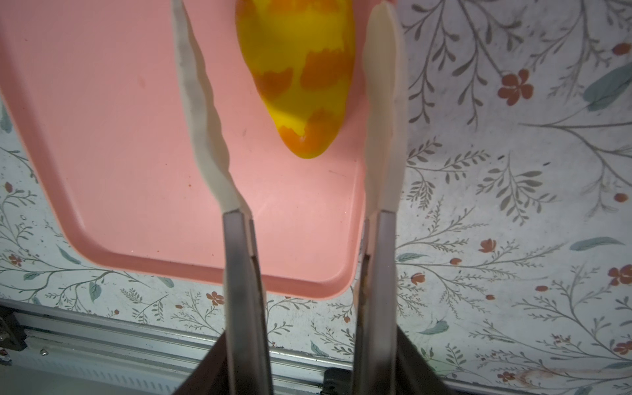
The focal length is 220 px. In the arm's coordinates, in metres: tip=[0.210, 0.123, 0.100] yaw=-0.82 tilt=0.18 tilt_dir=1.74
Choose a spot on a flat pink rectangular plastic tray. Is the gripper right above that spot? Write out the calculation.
Flat pink rectangular plastic tray: pixel (102, 136)
Spot straight below the gripper: (328, 219)
Gap right in the picture ≈ -0.178 m
Gap up in the picture ≈ 0.057 m
Picture right, in the arm's axes = (cos(yaw), sin(yaw)) = (cos(-0.82), sin(-0.82)) = (0.682, -0.731)
Picture up, in the arm's axes = (-sin(yaw), cos(yaw)) = (0.731, 0.682)
Move = gap right * picture right + gap up * picture up = -0.178 * (0.682, -0.731) + 0.057 * (0.731, 0.682) = (-0.080, 0.169) m
New position = tip + move = (0.210, 0.123) + (-0.080, 0.169) = (0.130, 0.292) m
Distance to move = sqrt((-0.080)^2 + 0.169^2) = 0.187 m
Lined up (within 0.02 m)? 0.187 >= 0.02, so no
